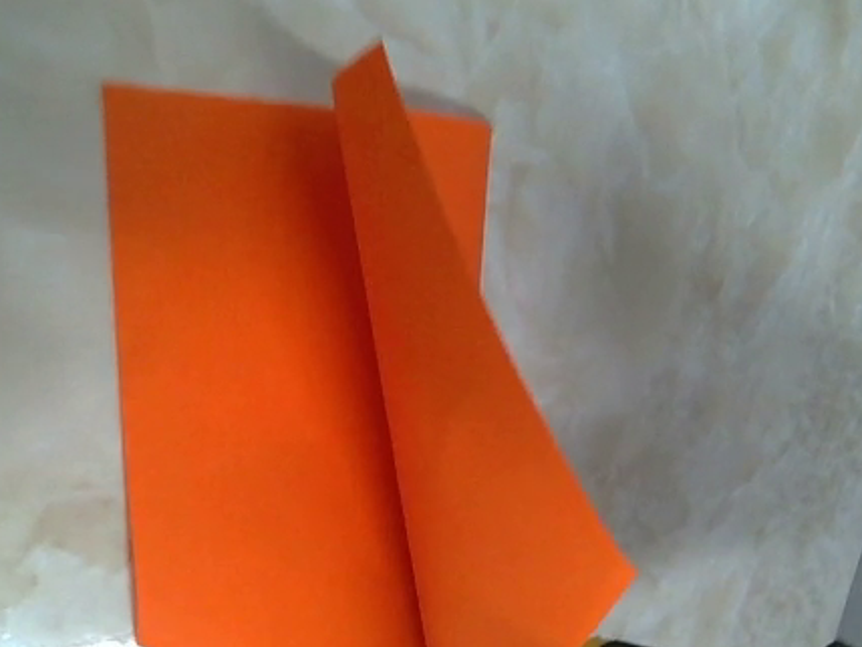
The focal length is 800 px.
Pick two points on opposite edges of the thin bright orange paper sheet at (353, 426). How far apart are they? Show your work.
Real size ≈ 7.4 cm
Endpoints: (125, 443), (537, 413)
Apparent size = √((537 - 125)² + (443 - 413)²) = 413 px
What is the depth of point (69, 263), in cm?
12.8
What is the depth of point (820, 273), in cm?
37.9
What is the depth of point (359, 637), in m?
0.200
